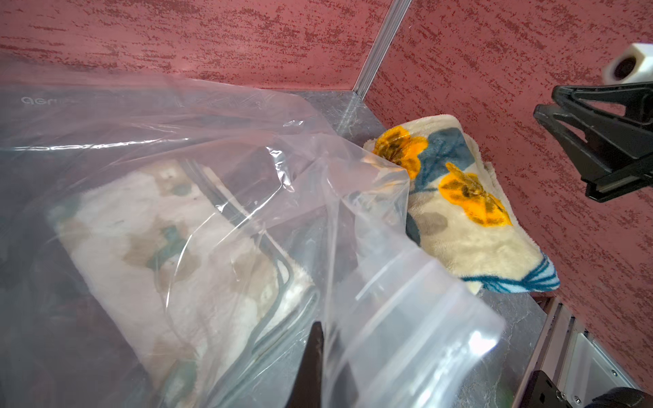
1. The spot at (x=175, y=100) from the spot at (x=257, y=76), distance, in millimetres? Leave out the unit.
201
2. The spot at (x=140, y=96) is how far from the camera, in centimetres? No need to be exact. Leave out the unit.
40
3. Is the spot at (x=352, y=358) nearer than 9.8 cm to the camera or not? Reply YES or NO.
NO
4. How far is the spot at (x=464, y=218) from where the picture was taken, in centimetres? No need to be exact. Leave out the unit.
28
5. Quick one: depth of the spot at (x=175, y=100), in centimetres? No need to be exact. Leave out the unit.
43
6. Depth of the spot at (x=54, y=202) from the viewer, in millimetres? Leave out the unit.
254
